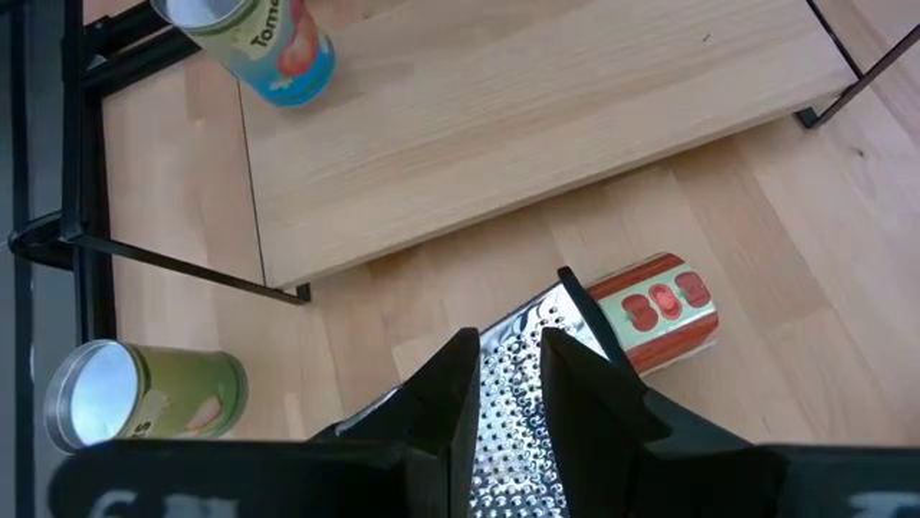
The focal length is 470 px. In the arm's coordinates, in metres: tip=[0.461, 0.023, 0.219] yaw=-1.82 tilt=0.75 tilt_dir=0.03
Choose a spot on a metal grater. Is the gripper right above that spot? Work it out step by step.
Metal grater: at (525, 389)
Where the gripper would land: (564, 406)
Error right in the image ≈ -0.017 m
Error up in the image ≈ 0.005 m
Image right, in the arm's axes = (cos(yaw), sin(yaw)) = (cos(-1.82), sin(-1.82)) = (-0.247, -0.969)
Image up, in the arm's axes = (-sin(yaw), cos(yaw)) = (0.969, -0.247)
Move = error right · image right + error up · image up = -0.017 · (-0.247, -0.969) + 0.005 · (0.969, -0.247) = (0.009, 0.015) m
Goal = tip + move = (0.461, 0.023) + (0.009, 0.015) = (0.470, 0.038) m
Distance to move = √(0.009² + 0.015²) = 0.017 m
Lined up (within 0.02 m)? 0.017 < 0.02, so yes
